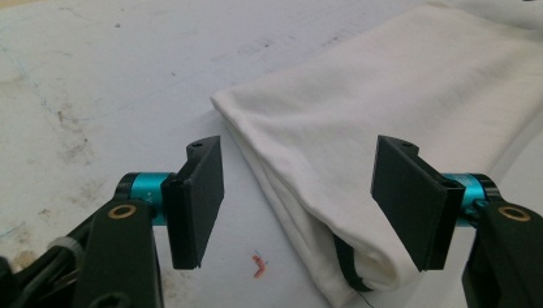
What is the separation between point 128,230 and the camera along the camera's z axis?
0.199ft

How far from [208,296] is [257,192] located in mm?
63

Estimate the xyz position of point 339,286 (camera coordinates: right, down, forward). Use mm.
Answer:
(34, 67, 143)

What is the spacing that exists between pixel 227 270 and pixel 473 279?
0.109m

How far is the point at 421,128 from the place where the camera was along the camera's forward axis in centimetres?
20.2

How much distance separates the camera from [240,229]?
159mm

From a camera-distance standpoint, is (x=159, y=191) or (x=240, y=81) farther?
(x=240, y=81)

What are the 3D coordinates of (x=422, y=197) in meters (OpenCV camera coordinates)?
(0.043, 0.013, 0.080)

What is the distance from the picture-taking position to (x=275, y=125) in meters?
0.186

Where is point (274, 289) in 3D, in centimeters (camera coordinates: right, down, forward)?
(0.1, 6.7, 14.0)

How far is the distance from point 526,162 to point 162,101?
0.276 metres

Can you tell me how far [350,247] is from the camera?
13.8 centimetres

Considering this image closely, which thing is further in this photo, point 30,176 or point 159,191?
point 30,176

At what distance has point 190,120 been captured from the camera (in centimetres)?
20.7

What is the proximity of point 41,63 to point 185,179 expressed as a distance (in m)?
0.251

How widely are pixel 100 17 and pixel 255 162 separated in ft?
0.800

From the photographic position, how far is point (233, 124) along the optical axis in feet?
0.622

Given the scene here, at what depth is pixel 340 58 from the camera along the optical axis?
0.237 m

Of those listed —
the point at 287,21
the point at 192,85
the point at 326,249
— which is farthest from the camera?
the point at 287,21

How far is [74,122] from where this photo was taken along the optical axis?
0.651 ft

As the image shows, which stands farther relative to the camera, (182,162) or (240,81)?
(240,81)

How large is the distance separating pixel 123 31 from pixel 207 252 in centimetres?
24.0

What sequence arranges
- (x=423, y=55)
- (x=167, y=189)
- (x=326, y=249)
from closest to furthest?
(x=167, y=189)
(x=326, y=249)
(x=423, y=55)
